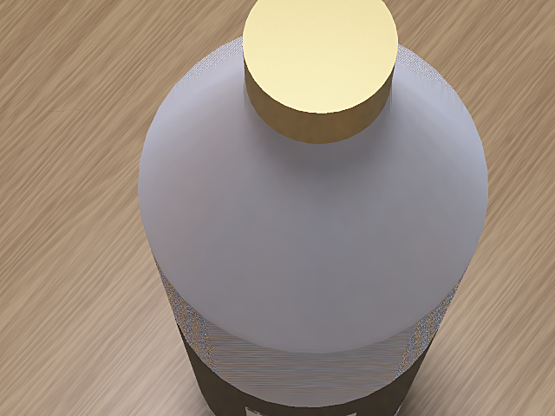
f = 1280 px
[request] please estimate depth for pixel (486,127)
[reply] approximately 575 millimeters
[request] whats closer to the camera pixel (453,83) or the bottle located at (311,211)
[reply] the bottle located at (311,211)
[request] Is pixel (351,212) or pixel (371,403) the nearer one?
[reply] pixel (351,212)
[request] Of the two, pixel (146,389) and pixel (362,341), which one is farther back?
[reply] pixel (146,389)
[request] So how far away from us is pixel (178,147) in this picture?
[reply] approximately 300 millimeters
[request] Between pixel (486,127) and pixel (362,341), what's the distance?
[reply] approximately 287 millimeters
